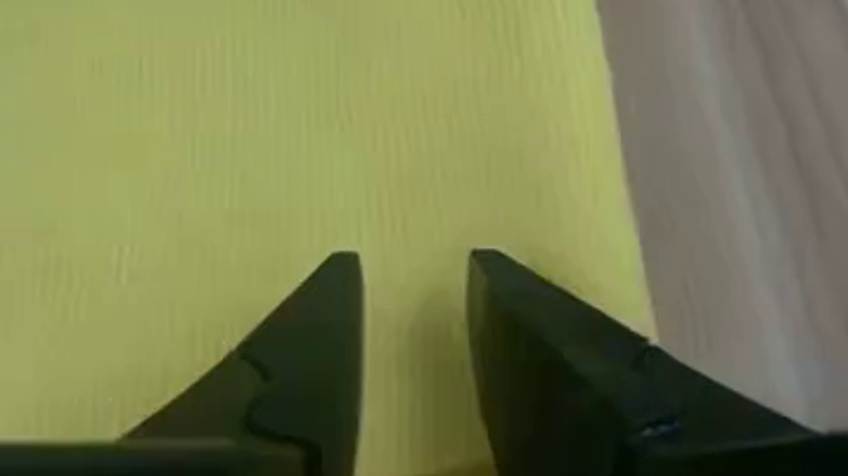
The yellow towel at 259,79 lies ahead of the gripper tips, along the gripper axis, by 40 mm.
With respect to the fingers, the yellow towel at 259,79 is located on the left.
